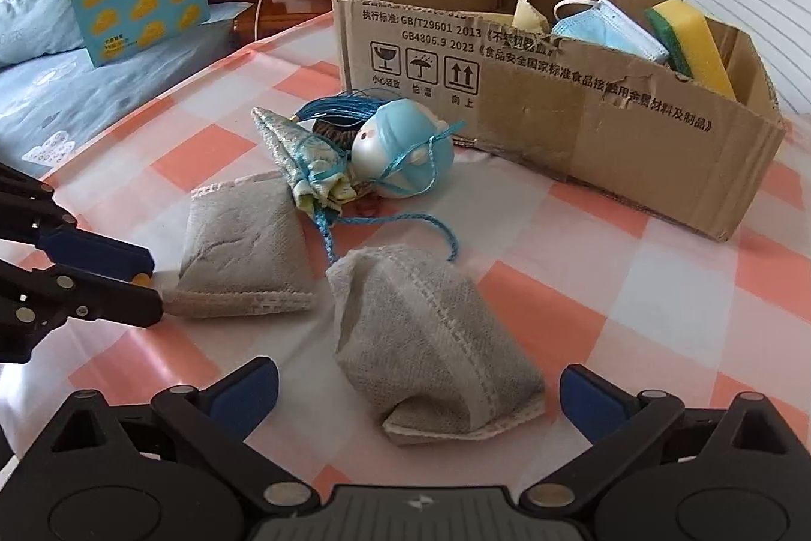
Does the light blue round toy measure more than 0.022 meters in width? Yes.
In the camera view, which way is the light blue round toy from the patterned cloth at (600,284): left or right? left
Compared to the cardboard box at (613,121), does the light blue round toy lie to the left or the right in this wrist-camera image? left
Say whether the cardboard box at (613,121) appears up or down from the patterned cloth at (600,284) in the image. up
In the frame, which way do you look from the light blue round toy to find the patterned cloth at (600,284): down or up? down
